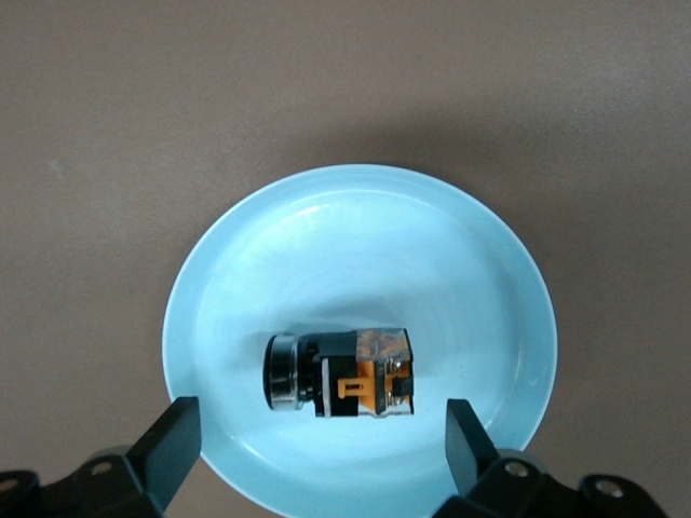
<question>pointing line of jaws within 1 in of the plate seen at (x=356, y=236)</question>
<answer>no</answer>
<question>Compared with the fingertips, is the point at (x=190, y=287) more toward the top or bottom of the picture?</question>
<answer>The point at (x=190, y=287) is nearer the top of the picture than the fingertips.</answer>
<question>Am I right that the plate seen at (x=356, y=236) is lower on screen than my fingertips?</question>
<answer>No.</answer>
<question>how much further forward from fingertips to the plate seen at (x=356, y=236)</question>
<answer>About 3.7 cm along the axis.</answer>
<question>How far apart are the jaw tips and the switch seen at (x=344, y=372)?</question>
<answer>My estimate: 2.4 cm.</answer>
